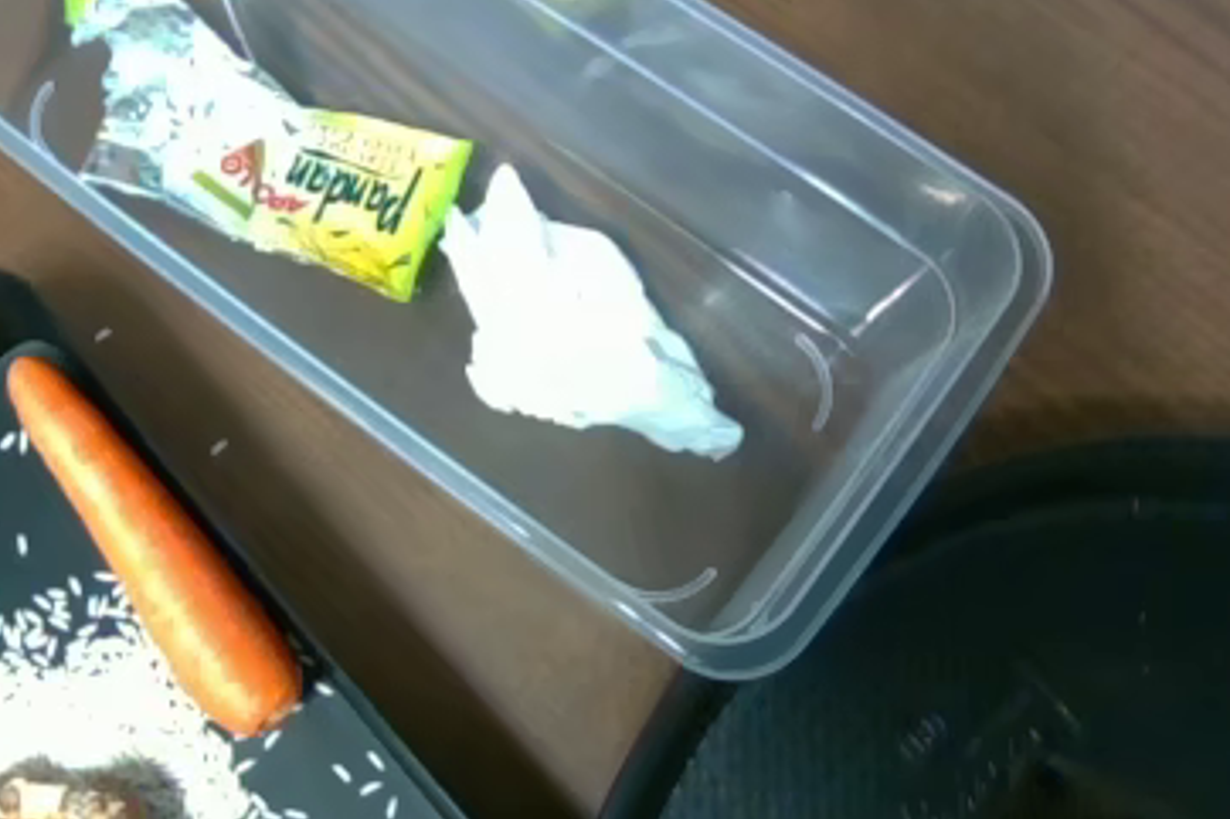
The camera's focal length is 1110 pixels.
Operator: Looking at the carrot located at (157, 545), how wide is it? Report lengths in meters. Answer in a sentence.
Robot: The physical width of the carrot located at (157, 545) comes out to 0.027 m.
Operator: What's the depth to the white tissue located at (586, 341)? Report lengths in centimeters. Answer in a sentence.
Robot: The distance between the lens and the white tissue located at (586, 341) is 31.6 cm.
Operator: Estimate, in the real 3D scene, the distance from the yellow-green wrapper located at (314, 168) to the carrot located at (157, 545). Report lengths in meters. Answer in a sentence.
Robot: distance from the yellow-green wrapper located at (314, 168) to the carrot located at (157, 545) is roughly 0.127 m
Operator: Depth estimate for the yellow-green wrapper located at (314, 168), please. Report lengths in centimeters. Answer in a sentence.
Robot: Seen from the camera, the yellow-green wrapper located at (314, 168) lies at a depth of 35.0 cm.
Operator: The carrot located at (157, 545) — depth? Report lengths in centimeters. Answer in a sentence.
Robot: Seen from the camera, the carrot located at (157, 545) lies at a depth of 31.8 cm.
